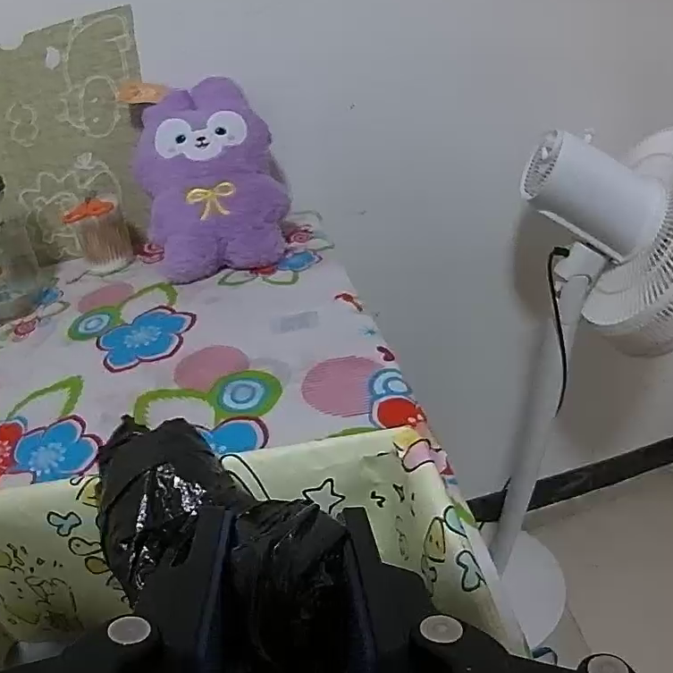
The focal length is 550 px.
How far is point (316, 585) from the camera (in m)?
0.099
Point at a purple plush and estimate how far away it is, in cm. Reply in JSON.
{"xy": [203, 151], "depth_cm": 48.3}
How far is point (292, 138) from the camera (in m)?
0.585
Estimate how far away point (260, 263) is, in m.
0.505
